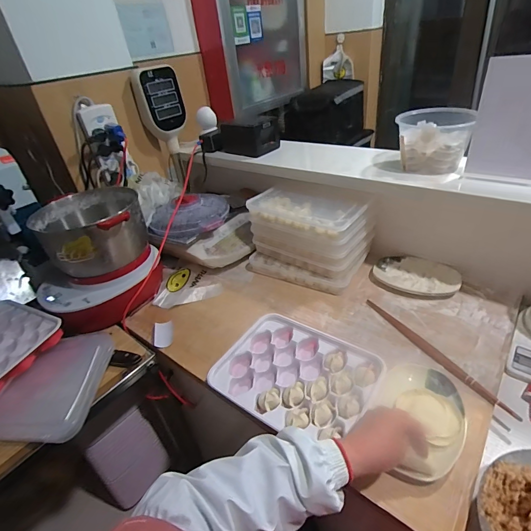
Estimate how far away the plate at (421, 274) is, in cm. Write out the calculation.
Endpoints: (373, 266), (460, 287)
Real size: about 23.1 cm
Apparent size = sqrt((460 - 373)^2 + (287 - 266)^2) = 89 px
Focal length: about 330 px
Distance from the camera = focal length * real size / apparent size = 330 * 23.1 / 89 = 85.7 cm
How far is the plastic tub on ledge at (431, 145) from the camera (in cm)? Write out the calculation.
Endpoints: (395, 120), (476, 120)
Real size: about 18.5 cm
Apparent size = 476 - 395 = 81 px
Distance from the camera = focal length * real size / apparent size = 330 * 18.5 / 81 = 75.4 cm
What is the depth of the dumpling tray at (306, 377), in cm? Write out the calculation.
Endpoints: (225, 353), (364, 413)
Real size: about 29.1 cm
Apparent size = sqrt((364 - 225)^2 + (413 - 353)^2) = 151 px
Distance from the camera = focal length * real size / apparent size = 330 * 29.1 / 151 = 63.6 cm
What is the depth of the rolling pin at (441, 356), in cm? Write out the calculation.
Endpoints: (366, 300), (519, 421)
Real size: about 39.2 cm
Apparent size = sqrt((519 - 366)^2 + (421 - 300)^2) = 195 px
Distance from the camera = focal length * real size / apparent size = 330 * 39.2 / 195 = 66.3 cm
